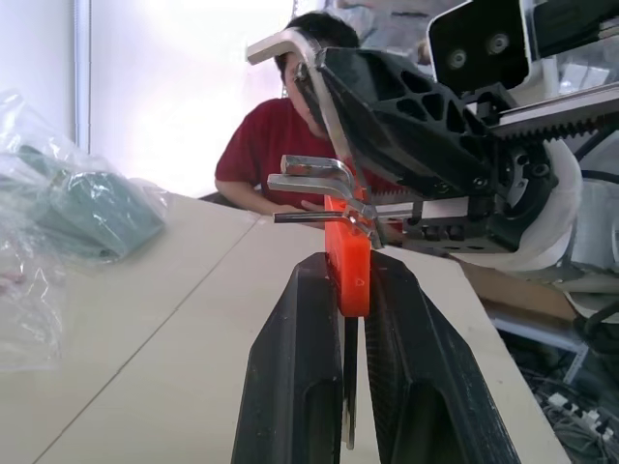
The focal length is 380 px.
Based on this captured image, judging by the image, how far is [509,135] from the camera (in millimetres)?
106

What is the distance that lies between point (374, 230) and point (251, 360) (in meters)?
0.04

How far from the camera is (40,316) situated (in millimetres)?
344

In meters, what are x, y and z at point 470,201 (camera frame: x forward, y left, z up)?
(0.103, -0.043, 0.009)

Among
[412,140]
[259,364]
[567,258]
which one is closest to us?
[259,364]

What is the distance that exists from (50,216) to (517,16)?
1.633 ft

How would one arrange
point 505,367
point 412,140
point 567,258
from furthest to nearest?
point 505,367 → point 567,258 → point 412,140

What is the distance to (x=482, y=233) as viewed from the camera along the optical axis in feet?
0.33

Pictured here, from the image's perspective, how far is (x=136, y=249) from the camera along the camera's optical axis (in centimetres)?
50.8

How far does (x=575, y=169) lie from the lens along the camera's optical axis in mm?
114

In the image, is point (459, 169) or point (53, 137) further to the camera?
point (53, 137)

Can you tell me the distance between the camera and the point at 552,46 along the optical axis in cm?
14.5

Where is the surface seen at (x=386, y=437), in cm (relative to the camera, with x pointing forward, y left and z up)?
(6.7, -1.3, -3.6)

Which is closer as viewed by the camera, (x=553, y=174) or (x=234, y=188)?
(x=553, y=174)

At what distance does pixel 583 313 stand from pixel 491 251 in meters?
0.14

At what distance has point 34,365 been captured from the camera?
0.30m

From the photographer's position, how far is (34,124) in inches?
22.81

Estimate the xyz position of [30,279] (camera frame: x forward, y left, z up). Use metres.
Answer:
(0.390, 0.289, -0.047)

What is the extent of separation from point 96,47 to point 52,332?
918 mm

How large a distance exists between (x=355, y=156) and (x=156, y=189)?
1.859 ft

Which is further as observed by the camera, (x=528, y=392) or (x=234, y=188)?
(x=234, y=188)

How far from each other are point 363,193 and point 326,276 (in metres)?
0.02

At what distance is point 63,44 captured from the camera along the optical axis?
887 mm
